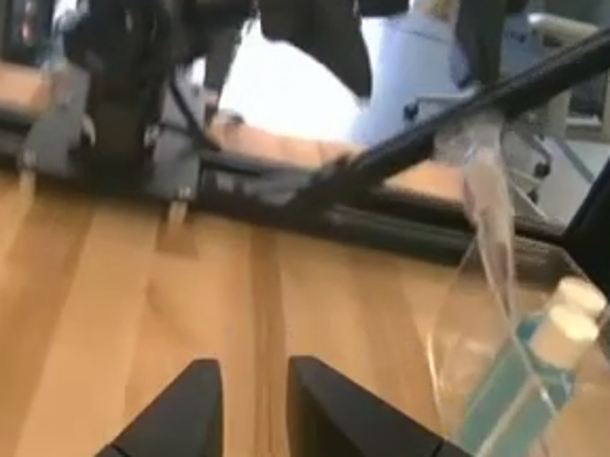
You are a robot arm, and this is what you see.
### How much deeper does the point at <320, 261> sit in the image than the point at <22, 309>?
About 136 mm.

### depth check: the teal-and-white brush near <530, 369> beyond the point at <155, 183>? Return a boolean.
false

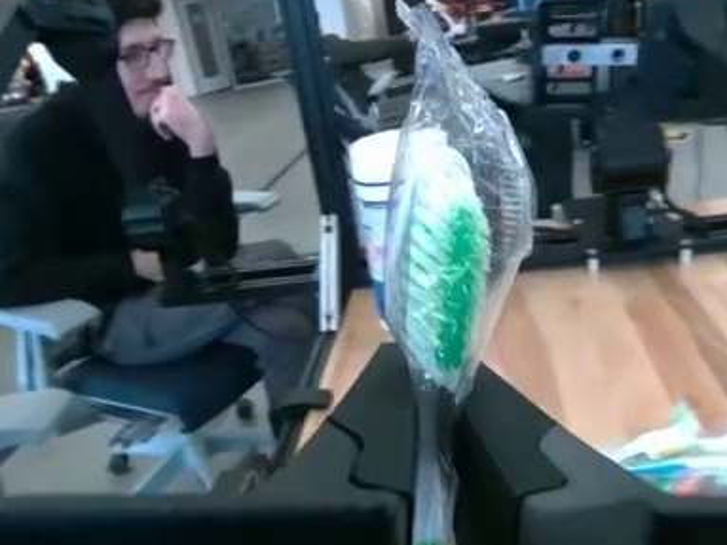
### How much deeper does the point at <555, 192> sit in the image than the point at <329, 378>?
About 522 mm.

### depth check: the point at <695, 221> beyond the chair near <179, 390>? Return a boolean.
false

